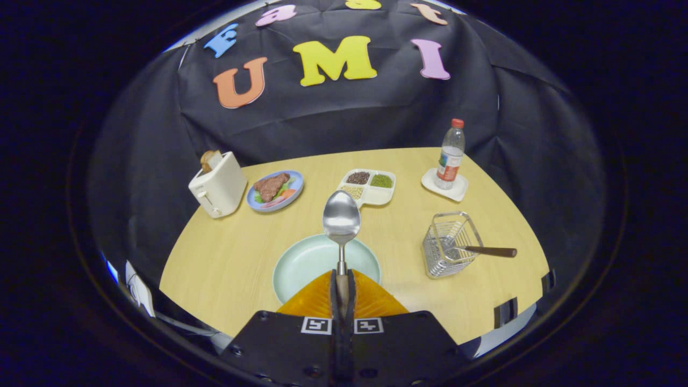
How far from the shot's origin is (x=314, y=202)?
48.1 centimetres

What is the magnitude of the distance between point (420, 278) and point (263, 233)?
0.376 m

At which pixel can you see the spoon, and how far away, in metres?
(341,221), 0.157 metres

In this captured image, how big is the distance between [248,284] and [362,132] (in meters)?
0.827

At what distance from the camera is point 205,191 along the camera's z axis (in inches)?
14.41

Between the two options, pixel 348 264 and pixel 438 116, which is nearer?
pixel 348 264

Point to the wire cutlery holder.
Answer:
(449, 244)

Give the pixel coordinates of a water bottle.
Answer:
(450, 153)

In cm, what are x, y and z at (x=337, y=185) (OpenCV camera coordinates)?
(-3.6, -4.5, 54.1)

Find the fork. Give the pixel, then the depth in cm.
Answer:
(486, 250), 16.2 cm

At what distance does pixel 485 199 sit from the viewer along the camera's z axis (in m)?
0.392

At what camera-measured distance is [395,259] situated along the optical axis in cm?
30.7

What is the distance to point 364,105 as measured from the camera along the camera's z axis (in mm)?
702

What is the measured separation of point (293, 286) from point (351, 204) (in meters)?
0.236

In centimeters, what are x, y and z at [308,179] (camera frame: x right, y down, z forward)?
(-14.0, -7.4, 59.1)

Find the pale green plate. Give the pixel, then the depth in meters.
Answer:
(301, 263), 0.311 meters

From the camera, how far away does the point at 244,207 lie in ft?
1.608

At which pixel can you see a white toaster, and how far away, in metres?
(217, 185), 0.390 metres

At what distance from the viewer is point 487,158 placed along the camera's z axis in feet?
2.526

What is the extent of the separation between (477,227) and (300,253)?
1.357ft

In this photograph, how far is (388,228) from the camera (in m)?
0.376

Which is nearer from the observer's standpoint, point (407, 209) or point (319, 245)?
point (319, 245)

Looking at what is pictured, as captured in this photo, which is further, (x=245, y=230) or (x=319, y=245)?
(x=245, y=230)
